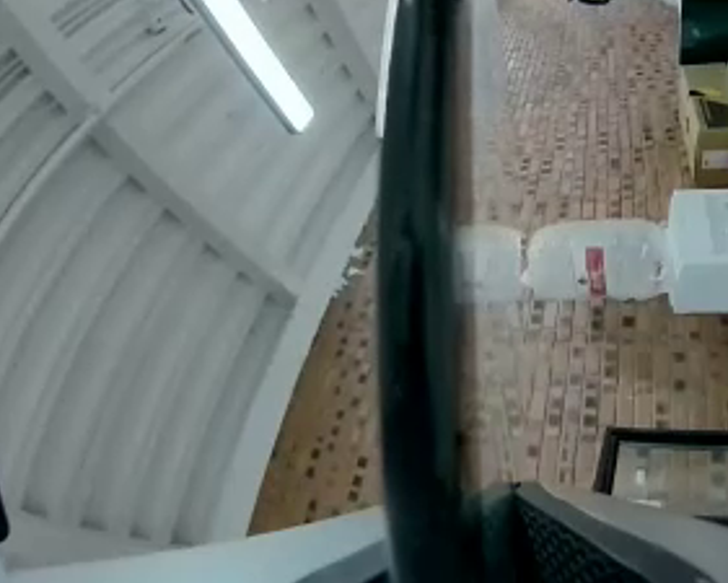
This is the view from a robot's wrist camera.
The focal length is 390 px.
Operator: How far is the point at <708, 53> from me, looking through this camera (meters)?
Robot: about 1.260 meters
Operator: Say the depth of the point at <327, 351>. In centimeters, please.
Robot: about 195.3 centimeters
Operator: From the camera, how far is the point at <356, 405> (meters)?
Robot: about 1.678 meters
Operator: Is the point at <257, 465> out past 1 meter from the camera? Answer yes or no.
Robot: yes
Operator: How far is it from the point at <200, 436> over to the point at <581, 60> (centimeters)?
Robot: about 337.3 centimeters
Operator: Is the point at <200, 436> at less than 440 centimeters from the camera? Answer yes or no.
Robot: yes
